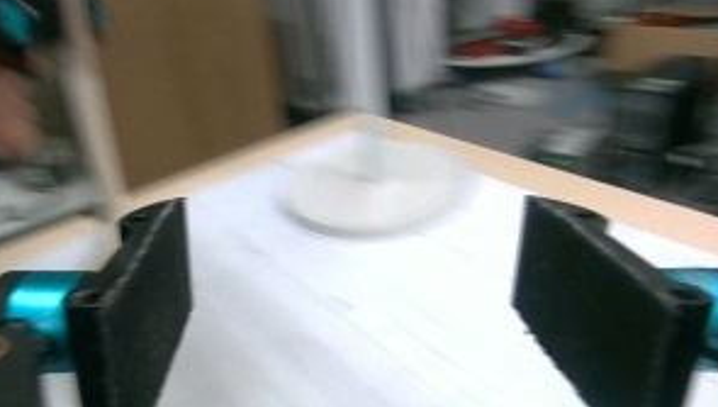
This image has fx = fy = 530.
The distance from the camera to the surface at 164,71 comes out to 5.9 feet.
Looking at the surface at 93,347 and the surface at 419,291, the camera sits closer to the surface at 93,347.
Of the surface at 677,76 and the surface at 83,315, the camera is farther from the surface at 677,76.
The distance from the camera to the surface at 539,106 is 8.7 feet.
